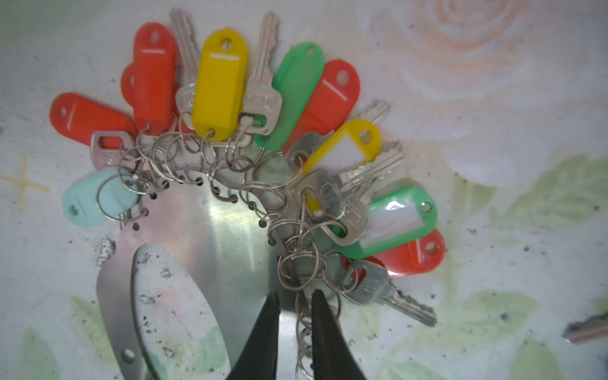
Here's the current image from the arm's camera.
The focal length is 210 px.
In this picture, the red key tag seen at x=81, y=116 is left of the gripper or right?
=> Left
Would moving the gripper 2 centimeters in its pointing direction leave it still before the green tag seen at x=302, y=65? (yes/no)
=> Yes
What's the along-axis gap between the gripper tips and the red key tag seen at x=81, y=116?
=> Roughly 5.4 centimeters
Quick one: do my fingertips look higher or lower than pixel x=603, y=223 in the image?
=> Lower
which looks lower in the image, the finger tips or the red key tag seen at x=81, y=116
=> The finger tips
